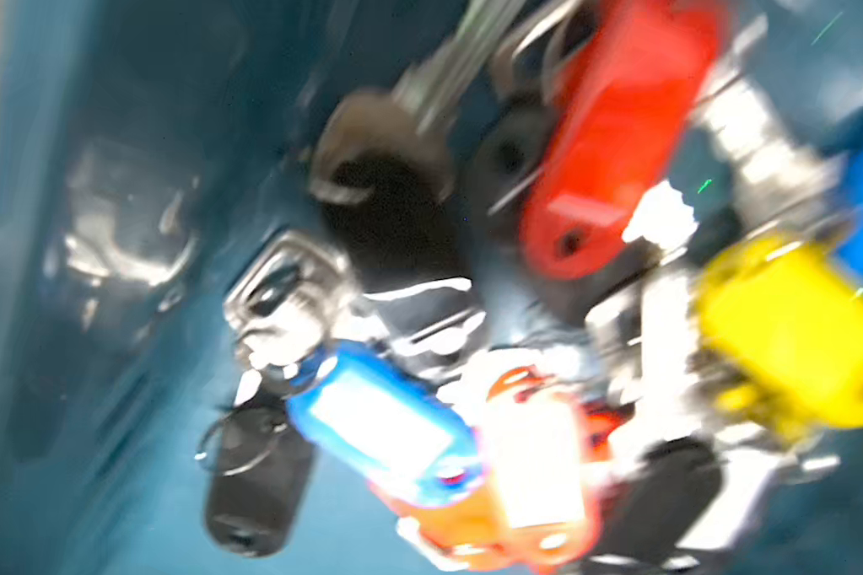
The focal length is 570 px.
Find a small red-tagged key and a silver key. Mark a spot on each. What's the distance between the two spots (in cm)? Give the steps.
Small red-tagged key: pixel (630, 83), depth ~ 8.7 cm
Silver key: pixel (394, 122), depth ~ 9.8 cm
Gap in the image plane ~ 3.6 cm
Depth gap = 9.8 - 8.7 = 1.1 cm
Straight-line distance = sqrt(gap in the image plane**2 + depth gap**2) = sqrt(3.6**2 + 1.1**2) = 3.8 cm
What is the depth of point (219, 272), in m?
0.109
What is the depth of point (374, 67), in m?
0.096
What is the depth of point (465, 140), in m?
0.101
